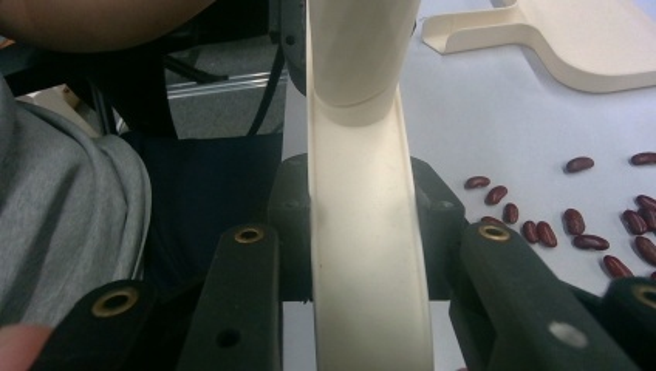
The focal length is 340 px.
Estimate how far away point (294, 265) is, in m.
0.080
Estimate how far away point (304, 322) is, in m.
0.183
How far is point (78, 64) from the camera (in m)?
0.326
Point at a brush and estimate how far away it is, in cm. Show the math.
Position in the image: (369, 248)
Endpoints: (308, 187), (412, 183)
Apparent size = √((412 − 308)² + (187 − 183)²) = 104 px
True size ≈ 2.6 cm
Depth = focal length × true size ÷ apparent size = 340 × 2.6 ÷ 104 = 8.5 cm
